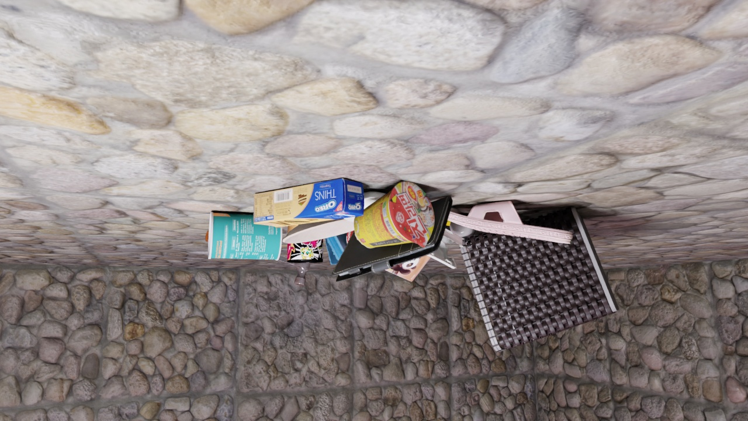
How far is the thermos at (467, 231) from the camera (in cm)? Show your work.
Edge pixels: (449, 215), (484, 223)
Physical size across the view ≈ 8.3 cm
Size in pixels = √((484 − 449)² + (223 − 215)²) = 36 px
Focal length ≈ 540 px
Distance = focal length × physical size ÷ size in pixels = 540 × 8.3 ÷ 36 = 124.5 cm
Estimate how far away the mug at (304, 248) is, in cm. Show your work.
Edge pixels: (286, 246), (322, 246)
Physical size across the view ≈ 8.4 cm
Size in pixels = 322 − 286 = 36 px
Distance = focal length × physical size ÷ size in pixels = 540 × 8.4 ÷ 36 = 126.0 cm
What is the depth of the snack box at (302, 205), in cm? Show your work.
Edge pixels: (254, 210), (363, 195)
Physical size across the view ≈ 18.6 cm
Size in pixels = √((363 − 254)² + (210 − 195)²) = 110 px
Distance = focal length × physical size ÷ size in pixels = 540 × 18.6 ÷ 110 = 91.3 cm
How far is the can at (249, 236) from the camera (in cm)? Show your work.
Edge pixels: (207, 235), (282, 236)
Physical size across the view ≈ 16.1 cm
Size in pixels = √((282 − 207)² + (236 − 235)²) = 75 px
Distance = focal length × physical size ÷ size in pixels = 540 × 16.1 ÷ 75 = 115.9 cm
